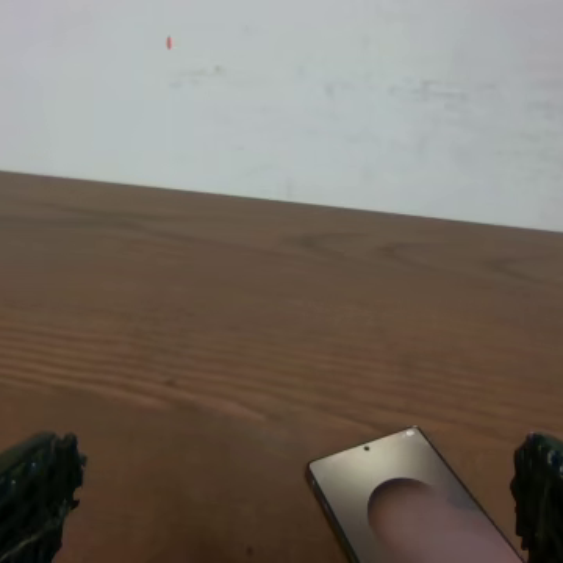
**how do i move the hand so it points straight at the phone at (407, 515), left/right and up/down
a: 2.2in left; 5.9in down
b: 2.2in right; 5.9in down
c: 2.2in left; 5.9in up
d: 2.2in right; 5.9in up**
b

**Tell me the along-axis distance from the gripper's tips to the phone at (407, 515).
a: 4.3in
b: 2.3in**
a

